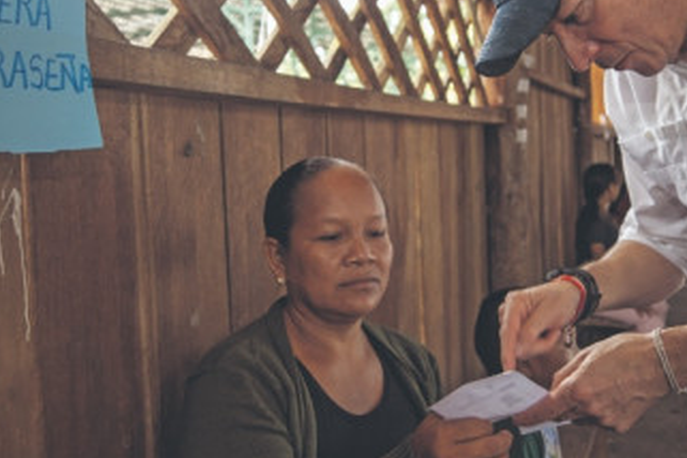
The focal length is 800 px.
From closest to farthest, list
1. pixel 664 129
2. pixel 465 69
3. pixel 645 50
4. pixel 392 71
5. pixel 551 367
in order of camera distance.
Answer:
1. pixel 645 50
2. pixel 664 129
3. pixel 551 367
4. pixel 392 71
5. pixel 465 69

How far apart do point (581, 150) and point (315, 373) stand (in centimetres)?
529

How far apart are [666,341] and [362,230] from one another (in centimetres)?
66

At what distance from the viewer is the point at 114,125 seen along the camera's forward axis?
4.30 feet

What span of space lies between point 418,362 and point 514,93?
2.21 meters

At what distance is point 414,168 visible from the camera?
272cm

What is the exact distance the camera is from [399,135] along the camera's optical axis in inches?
101

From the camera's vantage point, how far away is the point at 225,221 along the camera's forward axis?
5.42ft

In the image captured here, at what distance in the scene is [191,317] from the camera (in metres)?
1.55

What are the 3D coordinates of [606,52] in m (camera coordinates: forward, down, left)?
(1.13, -0.26, -0.39)

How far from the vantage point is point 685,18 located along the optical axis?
111cm

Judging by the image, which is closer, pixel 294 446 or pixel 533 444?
pixel 294 446

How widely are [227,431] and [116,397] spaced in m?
0.18

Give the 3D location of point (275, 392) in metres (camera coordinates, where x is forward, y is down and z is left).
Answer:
(1.41, 0.27, 0.11)

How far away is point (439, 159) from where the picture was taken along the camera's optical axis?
9.84 feet

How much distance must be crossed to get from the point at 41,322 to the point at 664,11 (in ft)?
3.22

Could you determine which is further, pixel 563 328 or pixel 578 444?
pixel 578 444

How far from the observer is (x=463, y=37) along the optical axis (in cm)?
317

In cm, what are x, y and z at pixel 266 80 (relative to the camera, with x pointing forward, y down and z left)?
(170, -31, 16)

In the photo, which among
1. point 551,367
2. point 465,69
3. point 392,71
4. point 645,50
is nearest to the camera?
point 645,50

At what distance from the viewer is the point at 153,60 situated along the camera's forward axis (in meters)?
1.34

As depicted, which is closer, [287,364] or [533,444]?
[287,364]

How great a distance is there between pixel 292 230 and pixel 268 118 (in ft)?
1.14
